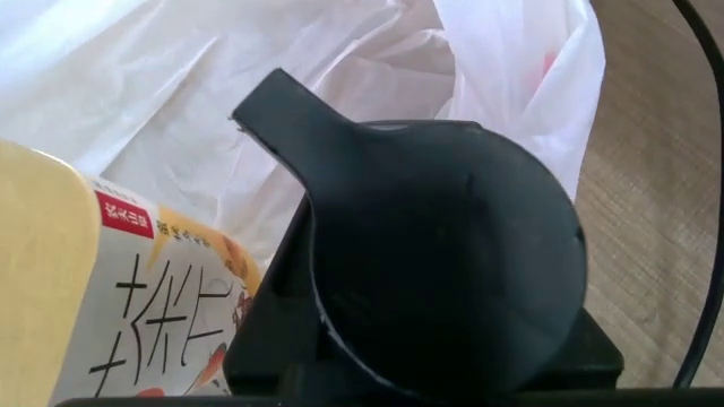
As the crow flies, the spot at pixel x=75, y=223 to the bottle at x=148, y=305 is 2.6cm.
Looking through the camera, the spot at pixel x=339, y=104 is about 19.4cm away.
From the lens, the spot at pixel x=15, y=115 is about 16.5cm away.
